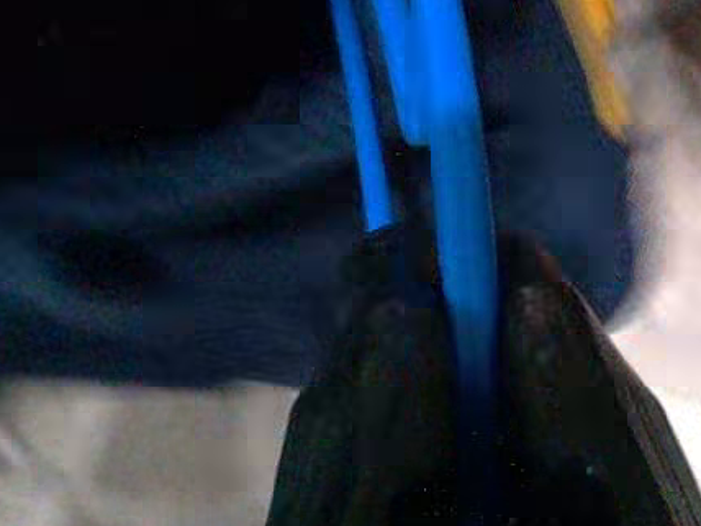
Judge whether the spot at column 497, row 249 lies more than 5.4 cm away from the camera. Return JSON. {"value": true}
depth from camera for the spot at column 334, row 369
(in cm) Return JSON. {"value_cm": 6.5}
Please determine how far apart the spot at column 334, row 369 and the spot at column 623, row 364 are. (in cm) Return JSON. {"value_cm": 3.1}
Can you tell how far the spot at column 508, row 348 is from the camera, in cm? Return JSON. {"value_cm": 6.8}
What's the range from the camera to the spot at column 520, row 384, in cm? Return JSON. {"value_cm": 6.6}
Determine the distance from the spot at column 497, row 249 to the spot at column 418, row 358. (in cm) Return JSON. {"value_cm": 2.2}
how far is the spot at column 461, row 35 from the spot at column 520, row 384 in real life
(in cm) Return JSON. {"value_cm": 4.1}
